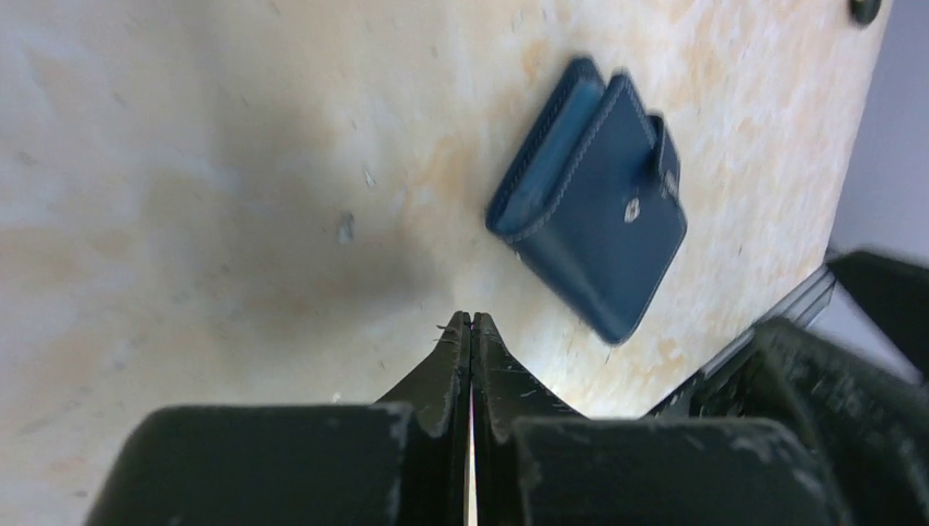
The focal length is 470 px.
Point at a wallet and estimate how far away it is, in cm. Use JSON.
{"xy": [585, 213], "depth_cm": 16.8}
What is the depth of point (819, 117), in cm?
39.2
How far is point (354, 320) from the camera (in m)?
0.138
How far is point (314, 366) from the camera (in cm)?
13.3
